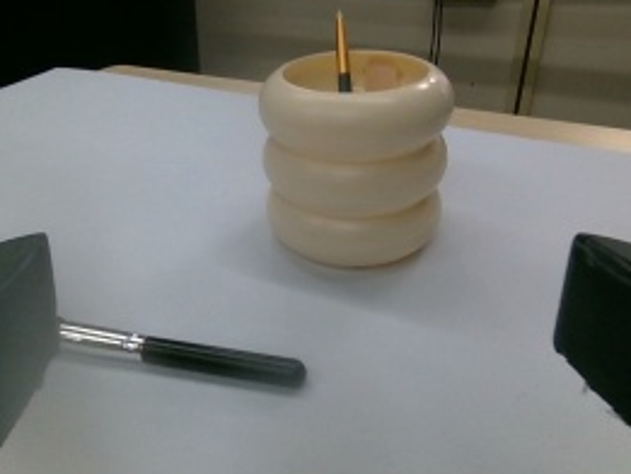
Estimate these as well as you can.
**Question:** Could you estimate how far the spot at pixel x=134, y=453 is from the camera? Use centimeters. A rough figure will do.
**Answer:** Roughly 20 cm from the viewpoint.

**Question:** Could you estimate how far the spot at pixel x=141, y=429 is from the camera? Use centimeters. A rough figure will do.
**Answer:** Roughly 21 cm from the viewpoint.

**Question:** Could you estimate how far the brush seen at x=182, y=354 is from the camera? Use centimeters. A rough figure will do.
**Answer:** Roughly 23 cm from the viewpoint.

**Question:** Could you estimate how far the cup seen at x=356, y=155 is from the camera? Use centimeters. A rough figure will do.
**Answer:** Roughly 25 cm from the viewpoint.

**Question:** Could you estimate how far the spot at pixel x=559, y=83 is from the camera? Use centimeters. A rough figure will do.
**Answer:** Roughly 144 cm from the viewpoint.

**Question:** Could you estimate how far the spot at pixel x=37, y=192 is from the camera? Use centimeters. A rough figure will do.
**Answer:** Roughly 38 cm from the viewpoint.

